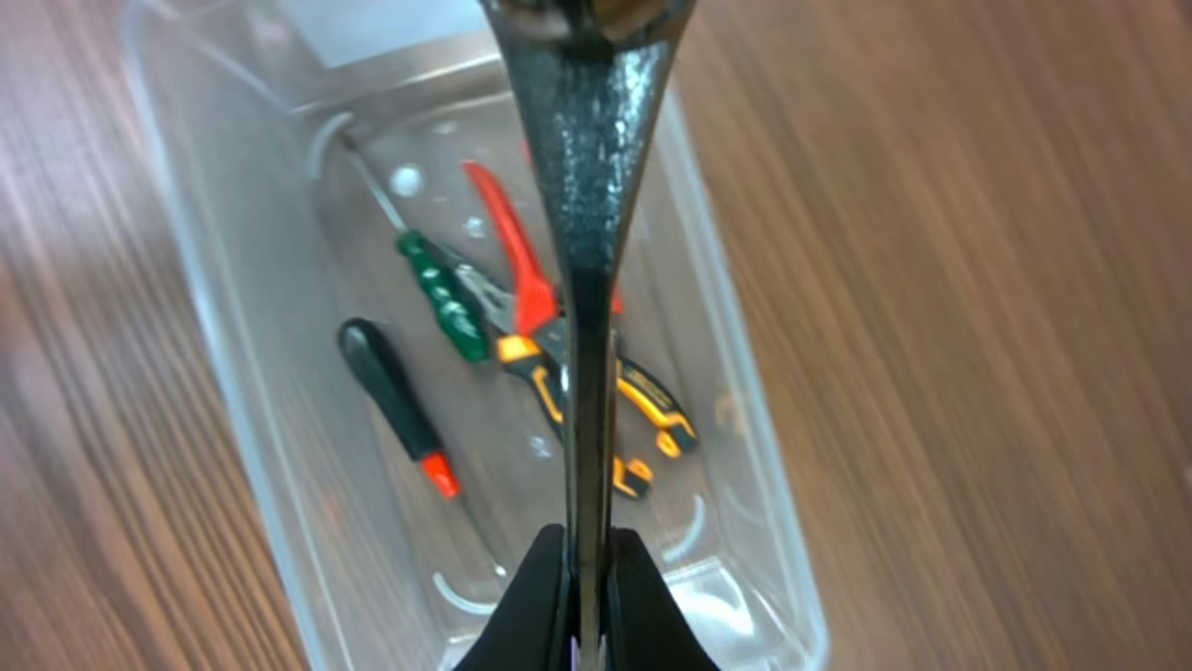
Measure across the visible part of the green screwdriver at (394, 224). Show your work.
Physical size ≈ 13.6 cm
Endpoints: (340, 142), (484, 358)
Apparent size = √((484 - 340)² + (358 - 142)²) = 260 px
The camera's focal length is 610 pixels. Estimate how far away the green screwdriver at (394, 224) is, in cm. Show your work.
Distance = focal length × physical size / apparent size = 610 × 13.6 / 260 = 31.9 cm
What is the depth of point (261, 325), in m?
0.31
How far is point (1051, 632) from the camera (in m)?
0.32
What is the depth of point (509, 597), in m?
0.07
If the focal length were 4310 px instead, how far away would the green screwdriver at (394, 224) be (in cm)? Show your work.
Distance = focal length × physical size / apparent size = 4310 × 13.6 / 260 = 225.4 cm
